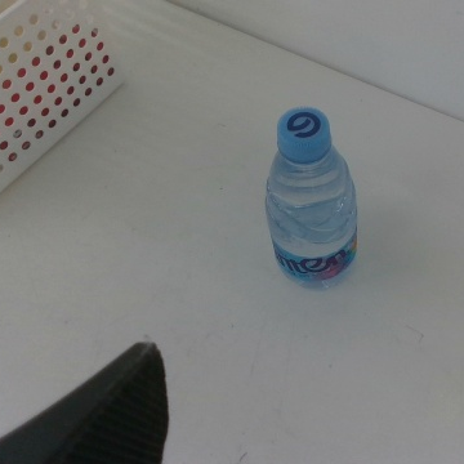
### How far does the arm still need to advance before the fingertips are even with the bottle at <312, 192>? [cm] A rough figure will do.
24

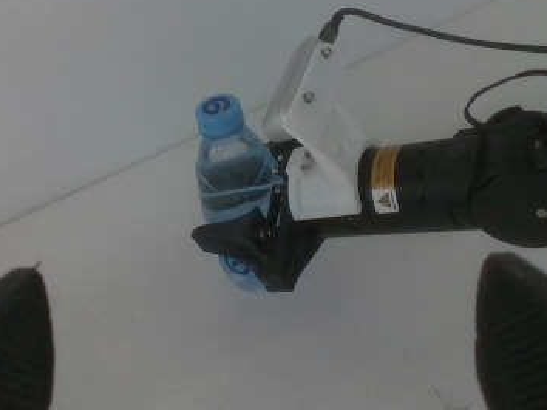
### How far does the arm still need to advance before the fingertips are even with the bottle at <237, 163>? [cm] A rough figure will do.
31

